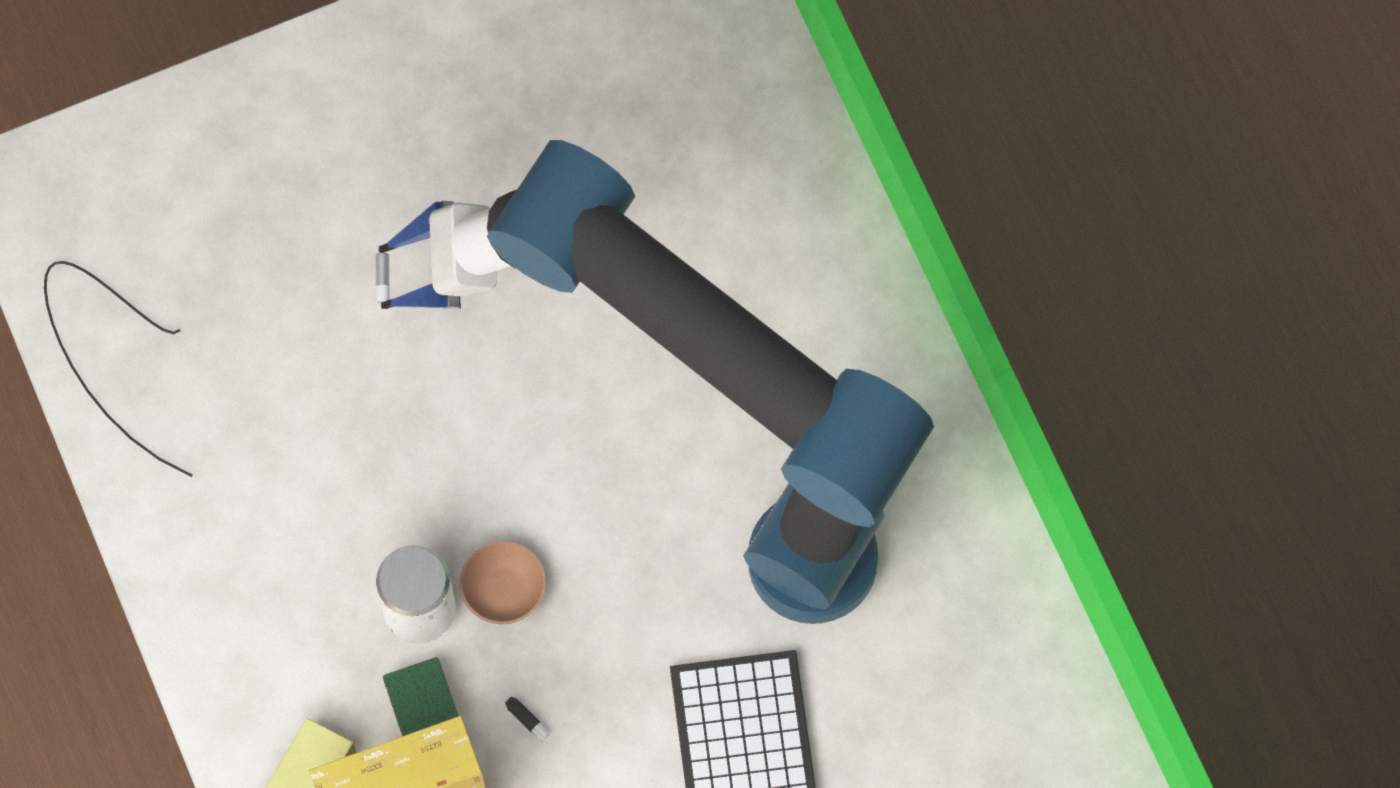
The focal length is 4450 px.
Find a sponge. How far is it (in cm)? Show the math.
Pixel: (420, 696)
Endpoints: (410, 666), (430, 725)
Size in the image = √((430 - 410)² + (725 - 666)²) = 62 px
True size ≈ 6.4 cm
Distance = focal length · true size / size in the image = 4450 · 6.4 / 62 = 459.4 cm
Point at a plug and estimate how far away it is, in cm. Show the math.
Pixel: (527, 718)
Endpoints: (508, 700), (545, 737)
Size in the image = √((545 - 508)² + (737 - 700)²) = 52 px
True size ≈ 5.4 cm
Distance = focal length · true size / size in the image = 4450 · 5.4 / 52 = 462.1 cm
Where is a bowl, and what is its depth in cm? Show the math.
Pixel: (502, 582)
Endpoints: (472, 612), (532, 552)
Size in the image = √((532 - 472)² + (612 - 552)²) = 85 px
True size ≈ 8.7 cm
Distance = focal length · true size / size in the image = 4450 · 8.7 / 85 = 455.5 cm
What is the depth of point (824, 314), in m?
4.657
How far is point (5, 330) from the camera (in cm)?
539.4
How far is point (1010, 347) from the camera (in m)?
5.377
